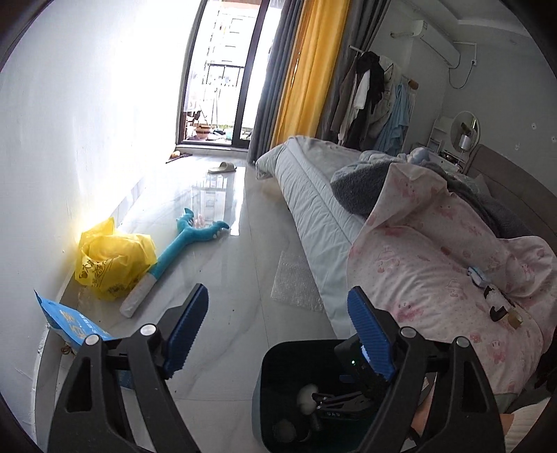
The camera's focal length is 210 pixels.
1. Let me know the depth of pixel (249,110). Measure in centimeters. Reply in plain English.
Somewhere near 193 cm.
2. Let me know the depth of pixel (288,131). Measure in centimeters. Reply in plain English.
Somewhere near 178 cm.
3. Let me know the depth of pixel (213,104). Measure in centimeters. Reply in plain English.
Somewhere near 250 cm.
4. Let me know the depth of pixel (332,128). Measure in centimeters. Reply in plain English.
Somewhere near 171 cm.
